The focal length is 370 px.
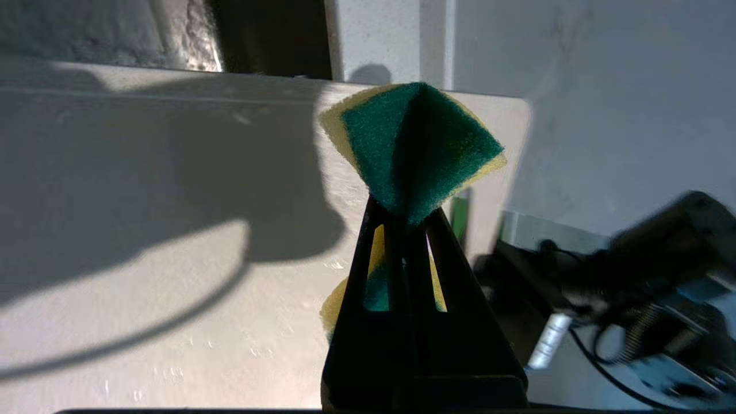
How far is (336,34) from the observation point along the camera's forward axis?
0.435 metres
